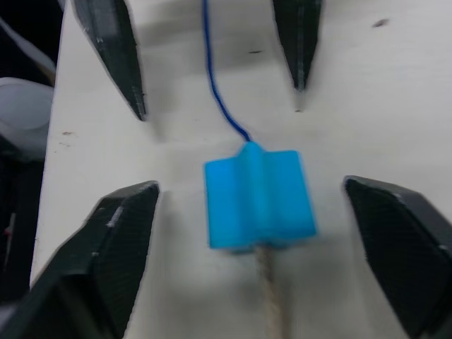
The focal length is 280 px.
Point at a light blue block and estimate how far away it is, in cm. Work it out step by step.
Location: (258, 195)
Opposite edges: (255, 143), (263, 243)
Span in the image = √((263 - 255)² + (243 - 143)²) = 100 px
True span ≈ 3.1 cm
Depth = focal length · true span / span in the image = 280 · 3.1 / 100 = 8.7 cm
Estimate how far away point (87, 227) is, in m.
0.065
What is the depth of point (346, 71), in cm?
12.0
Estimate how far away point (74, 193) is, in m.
0.112
